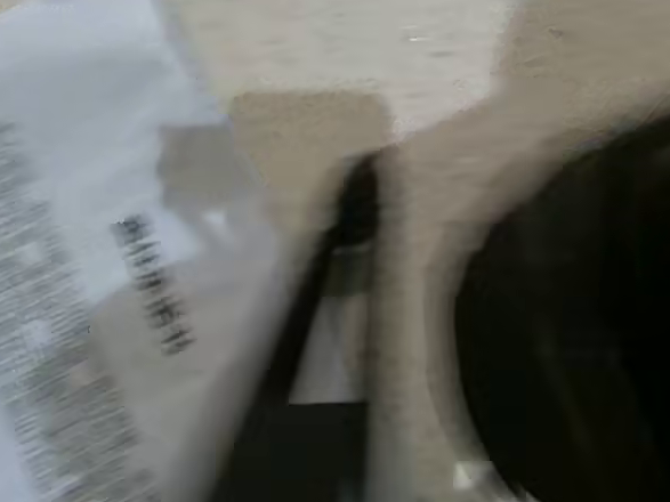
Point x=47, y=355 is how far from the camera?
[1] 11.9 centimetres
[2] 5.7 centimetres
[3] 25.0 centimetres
3

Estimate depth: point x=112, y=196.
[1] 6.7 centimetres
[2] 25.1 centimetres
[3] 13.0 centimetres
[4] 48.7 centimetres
2

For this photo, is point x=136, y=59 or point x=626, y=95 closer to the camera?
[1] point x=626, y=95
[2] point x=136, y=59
1

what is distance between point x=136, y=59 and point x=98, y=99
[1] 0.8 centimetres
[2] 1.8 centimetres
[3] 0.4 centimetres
2

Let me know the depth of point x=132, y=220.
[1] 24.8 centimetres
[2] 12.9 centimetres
1

